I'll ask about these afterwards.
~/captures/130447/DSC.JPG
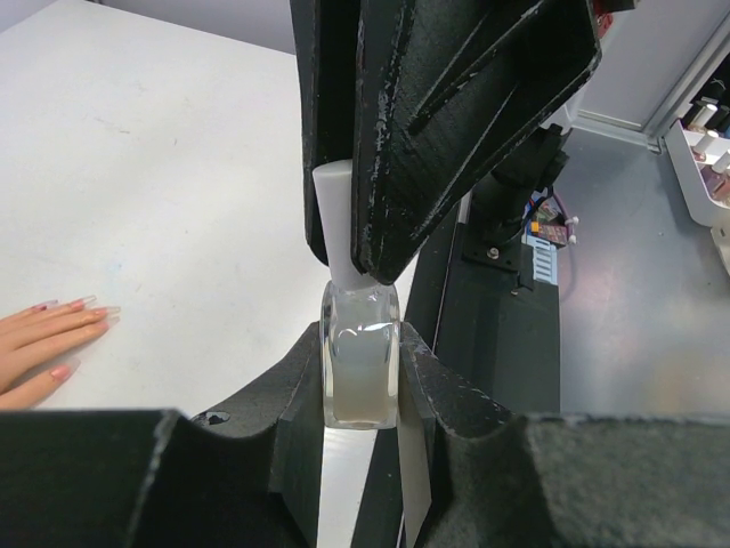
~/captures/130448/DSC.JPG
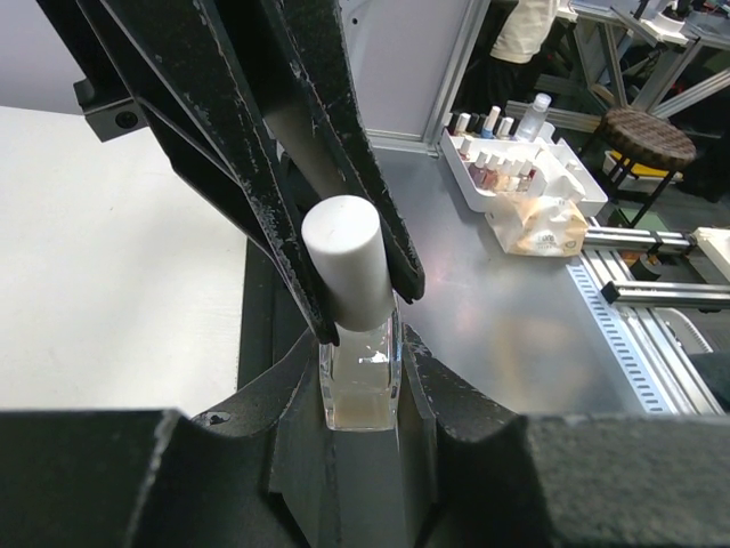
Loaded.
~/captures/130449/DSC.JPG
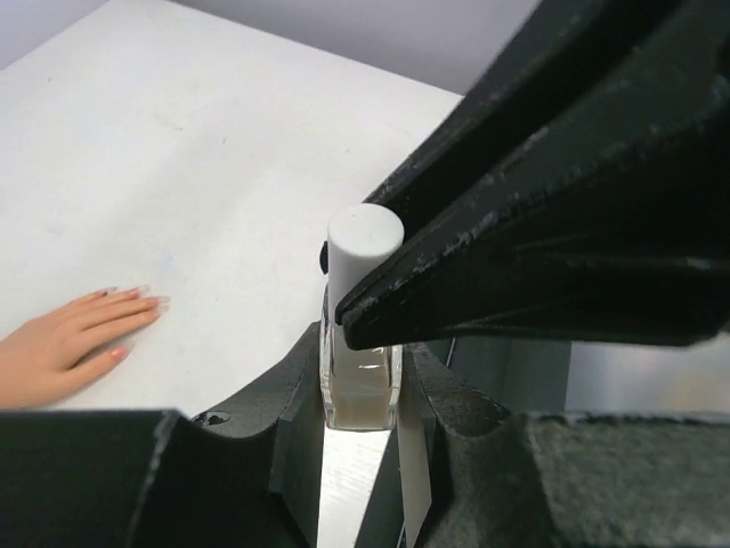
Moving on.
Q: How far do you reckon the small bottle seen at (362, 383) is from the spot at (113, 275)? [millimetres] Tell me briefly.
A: It comes to 466 millimeters.
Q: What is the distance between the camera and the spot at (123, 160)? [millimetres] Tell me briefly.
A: 584 millimeters, roughly.
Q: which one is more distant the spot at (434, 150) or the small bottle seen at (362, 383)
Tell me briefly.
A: The more distant is the small bottle seen at (362, 383).
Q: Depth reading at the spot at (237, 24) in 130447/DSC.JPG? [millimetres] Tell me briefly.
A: It's roughly 756 millimeters from the lens.
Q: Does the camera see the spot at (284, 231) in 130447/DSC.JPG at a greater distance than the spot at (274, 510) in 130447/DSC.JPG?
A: yes
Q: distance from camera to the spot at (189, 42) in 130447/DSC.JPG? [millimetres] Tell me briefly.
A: 725 millimeters.
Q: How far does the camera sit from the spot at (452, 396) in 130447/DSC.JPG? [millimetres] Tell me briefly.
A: 88 millimeters or so.
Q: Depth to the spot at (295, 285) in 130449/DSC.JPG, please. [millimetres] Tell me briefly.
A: 517 millimeters, roughly.
